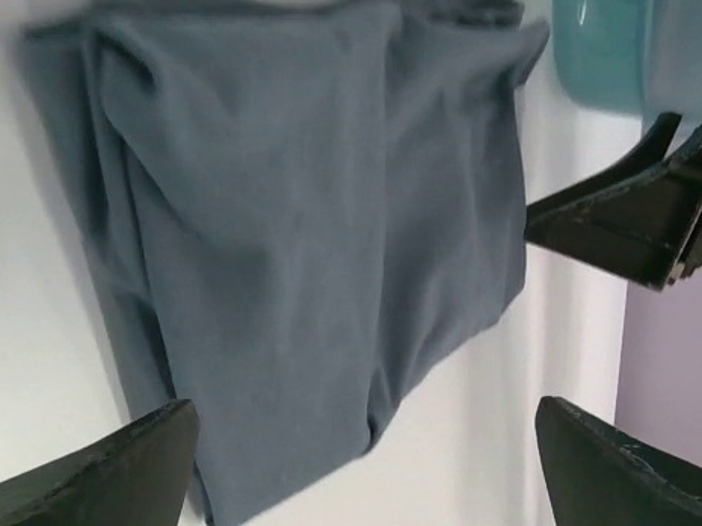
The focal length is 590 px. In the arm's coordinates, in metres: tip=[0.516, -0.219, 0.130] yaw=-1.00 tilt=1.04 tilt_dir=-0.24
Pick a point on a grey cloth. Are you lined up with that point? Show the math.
Grey cloth: pixel (293, 179)
Going straight down, the gripper lands at: (151, 348)
Error right in the picture ≈ 0.048 m
Error up in the picture ≈ 0.058 m
Picture right, in the arm's axes = (cos(yaw), sin(yaw)) = (cos(-1.00), sin(-1.00)) = (0.540, -0.841)
Picture up, in the arm's axes = (-sin(yaw), cos(yaw)) = (0.841, 0.540)
Move = error right · picture right + error up · picture up = 0.048 · (0.540, -0.841) + 0.058 · (0.841, 0.540) = (0.075, -0.009) m
New position = tip + move = (0.516, -0.219) + (0.075, -0.009) = (0.591, -0.228) m
Distance to move = √(0.075² + (-0.009)²) = 0.076 m
Lined up (within 0.02 m)? 0.076 ≥ 0.02, so no
